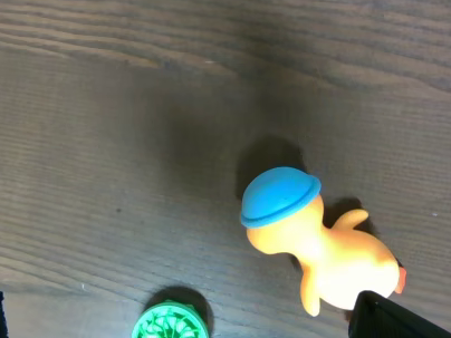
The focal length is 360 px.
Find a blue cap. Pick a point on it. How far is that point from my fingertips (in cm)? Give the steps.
Where the fingertips would meet: pixel (168, 310), depth ~ 9.5 cm
Blue cap: pixel (282, 189), depth ~ 21.3 cm
Forward = object depth - fingertip depth = 21.3 - 9.5 = 11.8 cm
Right of the fingertips ~ 6.6 cm
Down from the fingertips ~ -3.0 cm
Total distance = sqrt(forward**2 + right**2 + down**2) = sqrt(11.8**2 + 6.6**2 + (-3.0)**2) = 13.8 cm
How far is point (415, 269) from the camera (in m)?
0.24
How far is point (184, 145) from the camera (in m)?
0.28
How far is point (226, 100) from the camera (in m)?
0.28
